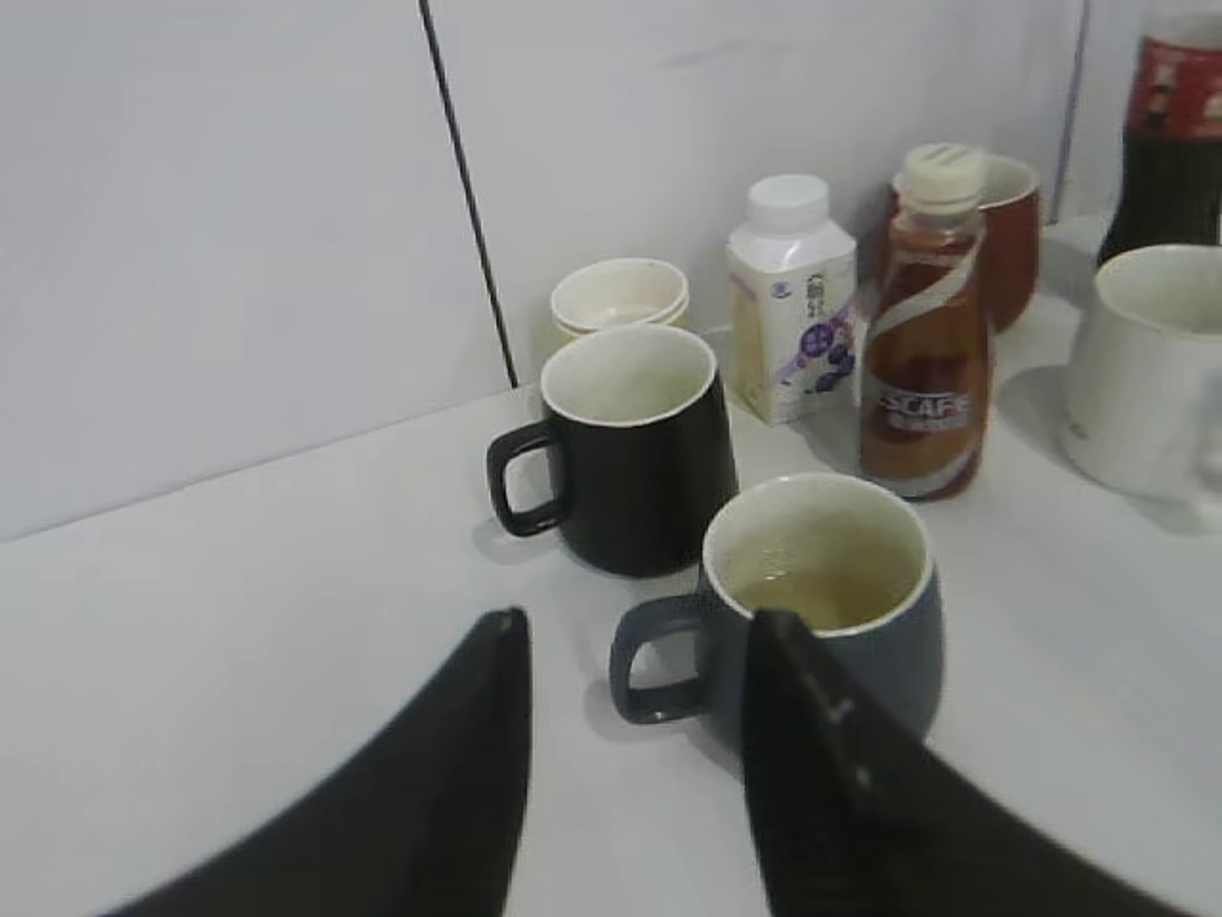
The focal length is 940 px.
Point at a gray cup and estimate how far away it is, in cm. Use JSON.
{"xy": [833, 545], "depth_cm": 36.1}
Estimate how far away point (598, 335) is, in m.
0.447
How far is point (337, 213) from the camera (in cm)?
48.4
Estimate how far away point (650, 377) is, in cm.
45.2
